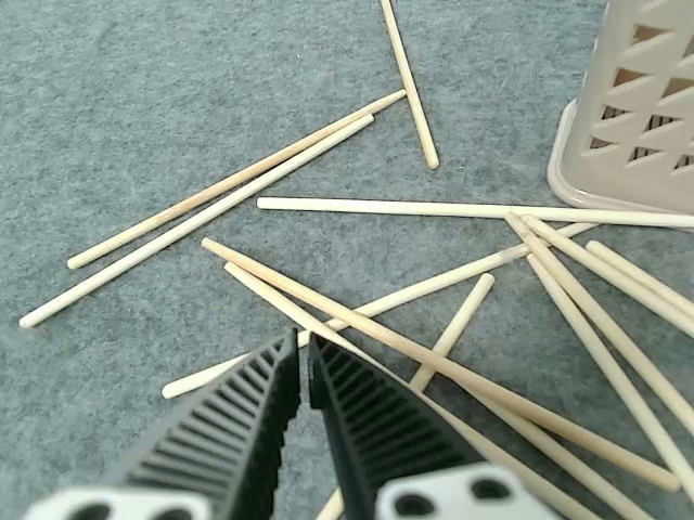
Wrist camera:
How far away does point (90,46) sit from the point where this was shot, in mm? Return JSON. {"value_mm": 296}
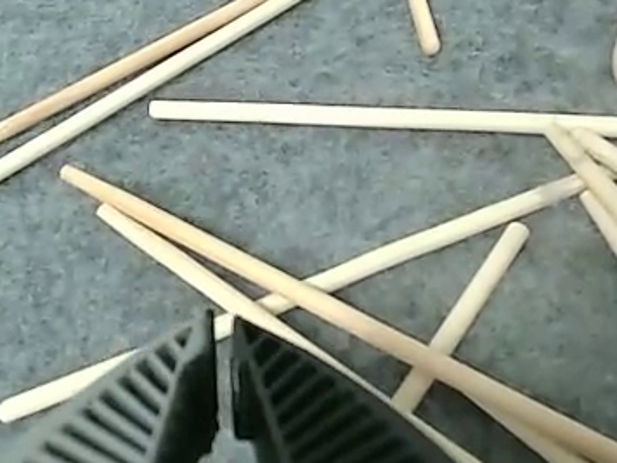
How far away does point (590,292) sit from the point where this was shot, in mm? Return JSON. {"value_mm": 180}
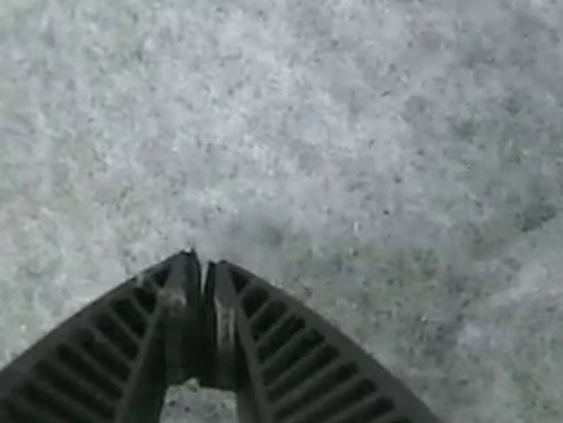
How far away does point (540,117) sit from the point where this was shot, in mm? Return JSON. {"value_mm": 158}
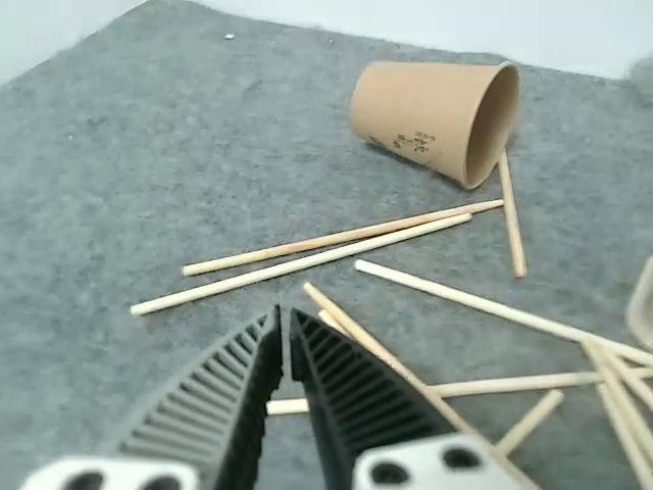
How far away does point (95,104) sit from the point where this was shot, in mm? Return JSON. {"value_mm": 334}
